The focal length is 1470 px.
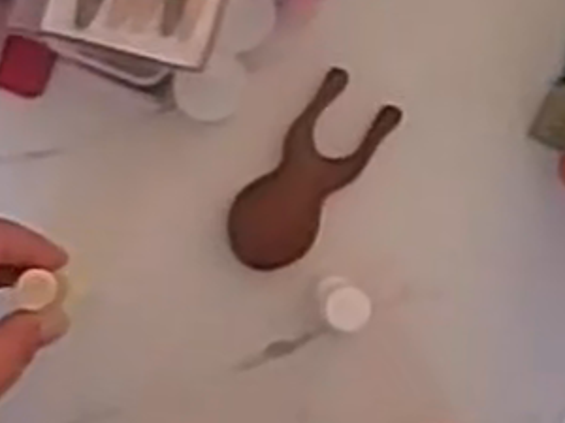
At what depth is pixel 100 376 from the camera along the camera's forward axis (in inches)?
25.07

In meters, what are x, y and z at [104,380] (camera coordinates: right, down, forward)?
(-0.077, 0.074, 0.637)

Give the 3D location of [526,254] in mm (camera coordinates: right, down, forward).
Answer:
(103, 18, 644)

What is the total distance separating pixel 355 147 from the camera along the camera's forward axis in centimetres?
64.2

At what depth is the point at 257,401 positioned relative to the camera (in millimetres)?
643

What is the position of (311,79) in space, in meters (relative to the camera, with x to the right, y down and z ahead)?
(0.012, -0.057, 0.640)

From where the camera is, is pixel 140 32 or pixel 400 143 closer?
pixel 140 32

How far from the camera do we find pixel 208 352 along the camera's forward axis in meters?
0.641

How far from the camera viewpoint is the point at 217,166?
63.9 cm

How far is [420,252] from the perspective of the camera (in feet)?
2.110

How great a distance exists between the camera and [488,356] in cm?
64.2

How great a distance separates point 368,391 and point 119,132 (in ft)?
0.508

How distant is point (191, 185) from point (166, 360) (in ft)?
0.253

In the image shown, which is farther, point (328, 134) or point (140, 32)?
point (328, 134)

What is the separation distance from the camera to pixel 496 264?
644 millimetres

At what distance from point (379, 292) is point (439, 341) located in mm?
33

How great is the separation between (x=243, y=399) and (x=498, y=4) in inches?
8.02

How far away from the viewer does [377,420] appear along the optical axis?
2.086 ft

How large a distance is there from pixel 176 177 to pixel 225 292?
0.178 feet

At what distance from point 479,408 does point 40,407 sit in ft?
0.618

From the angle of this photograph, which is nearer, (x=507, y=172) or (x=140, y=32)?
(x=140, y=32)
